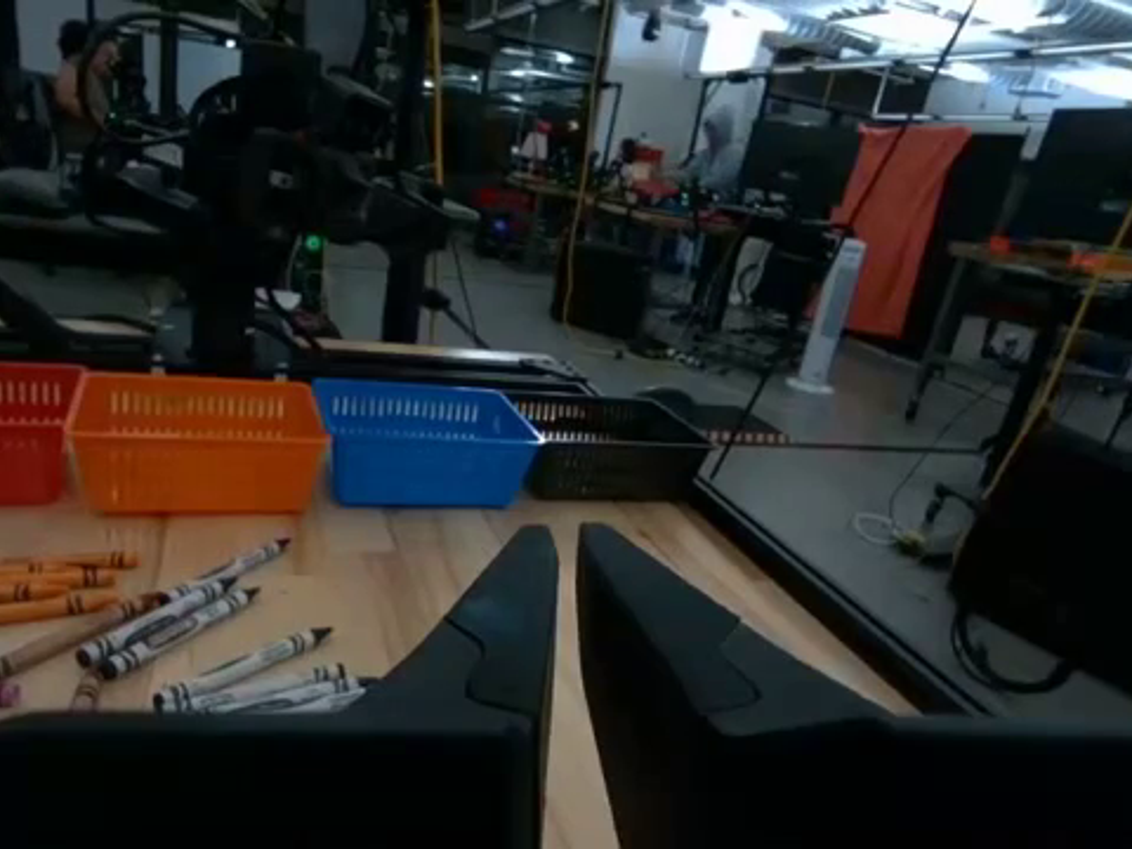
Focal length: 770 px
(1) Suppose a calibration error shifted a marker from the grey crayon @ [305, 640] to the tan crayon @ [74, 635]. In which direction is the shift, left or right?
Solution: left
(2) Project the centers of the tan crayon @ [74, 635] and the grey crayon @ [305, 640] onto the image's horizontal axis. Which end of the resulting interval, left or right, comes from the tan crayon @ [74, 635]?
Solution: left
